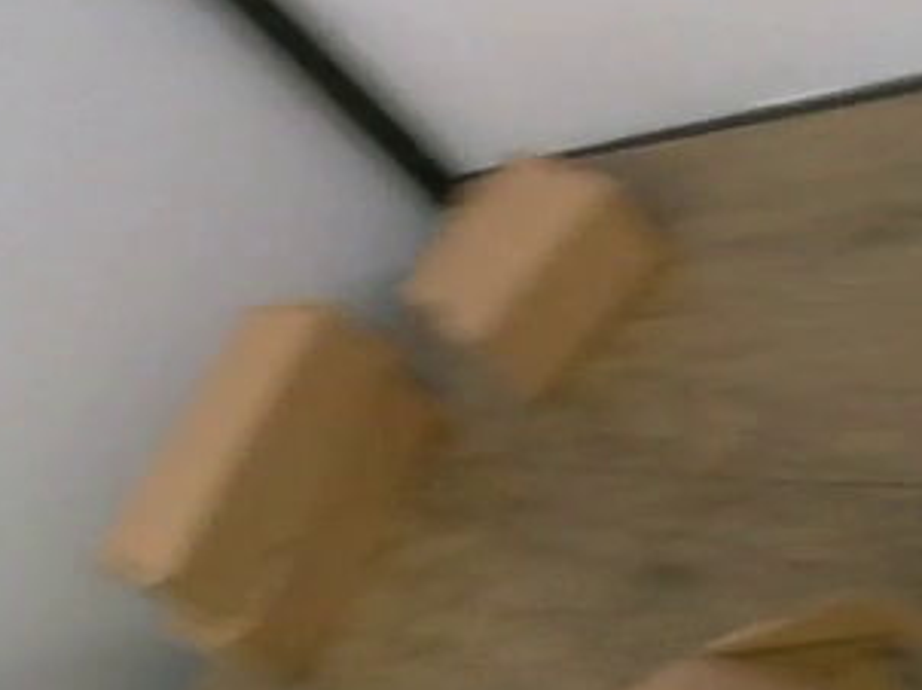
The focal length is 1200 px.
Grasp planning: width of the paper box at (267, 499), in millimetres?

130

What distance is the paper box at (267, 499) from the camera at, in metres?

0.646

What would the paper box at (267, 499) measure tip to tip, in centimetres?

19.7

